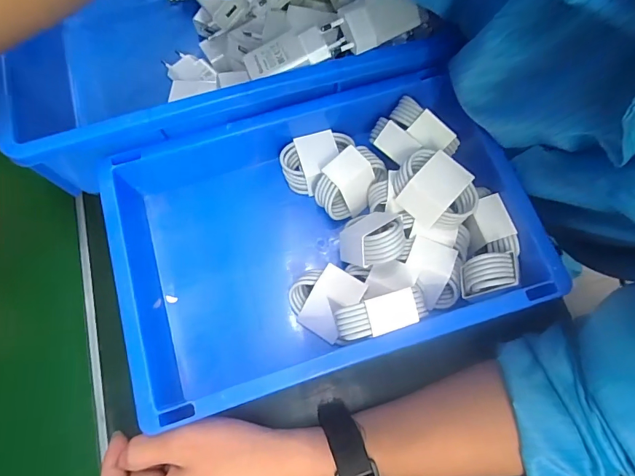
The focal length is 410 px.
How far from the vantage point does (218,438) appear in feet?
0.88

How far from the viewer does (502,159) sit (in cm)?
32.9

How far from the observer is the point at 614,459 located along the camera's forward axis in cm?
25.4

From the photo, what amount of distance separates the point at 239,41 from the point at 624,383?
381 mm

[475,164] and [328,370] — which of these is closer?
[328,370]

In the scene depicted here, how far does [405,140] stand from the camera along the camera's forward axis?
0.34 meters

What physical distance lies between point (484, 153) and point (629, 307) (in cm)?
15.5

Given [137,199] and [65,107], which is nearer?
[137,199]

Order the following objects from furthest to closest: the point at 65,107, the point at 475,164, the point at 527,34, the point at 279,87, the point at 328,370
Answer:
the point at 65,107
the point at 475,164
the point at 279,87
the point at 328,370
the point at 527,34

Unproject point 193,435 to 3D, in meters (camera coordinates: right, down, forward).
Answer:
(-0.082, 0.130, 0.268)

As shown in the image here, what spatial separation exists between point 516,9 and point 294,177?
7.99 inches

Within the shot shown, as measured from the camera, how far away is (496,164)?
0.33 meters

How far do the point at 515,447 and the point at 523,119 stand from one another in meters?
0.21

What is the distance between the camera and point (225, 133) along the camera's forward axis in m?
0.33

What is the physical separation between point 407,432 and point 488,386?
0.07 metres

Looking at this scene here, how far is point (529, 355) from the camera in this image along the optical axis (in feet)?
0.96

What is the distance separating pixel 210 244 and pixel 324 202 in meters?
0.11

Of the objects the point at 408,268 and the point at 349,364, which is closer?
the point at 349,364

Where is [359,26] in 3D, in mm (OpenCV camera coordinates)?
(31, -158, 306)

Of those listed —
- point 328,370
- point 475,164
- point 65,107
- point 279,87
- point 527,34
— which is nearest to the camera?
point 527,34

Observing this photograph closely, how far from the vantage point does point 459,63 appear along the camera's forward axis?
268mm

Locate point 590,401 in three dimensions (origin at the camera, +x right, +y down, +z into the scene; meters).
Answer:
(0.170, 0.102, 0.255)

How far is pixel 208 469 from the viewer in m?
0.26
